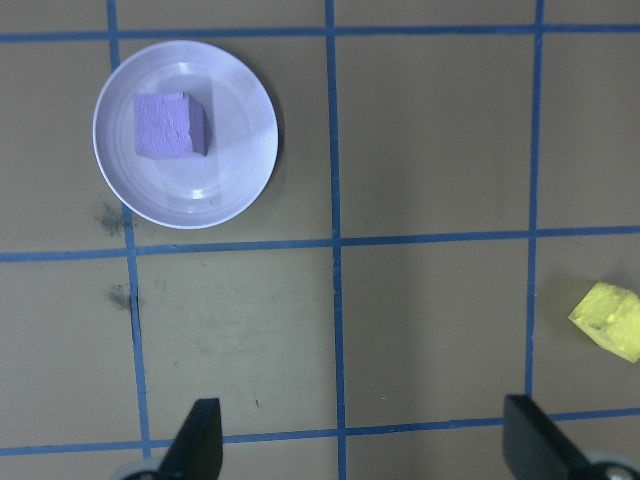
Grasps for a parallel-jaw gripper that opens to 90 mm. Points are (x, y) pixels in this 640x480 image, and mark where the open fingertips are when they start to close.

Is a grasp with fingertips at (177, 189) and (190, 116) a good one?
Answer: No

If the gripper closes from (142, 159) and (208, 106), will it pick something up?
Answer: Yes

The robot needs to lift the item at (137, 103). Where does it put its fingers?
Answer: [[130, 139], [214, 125]]

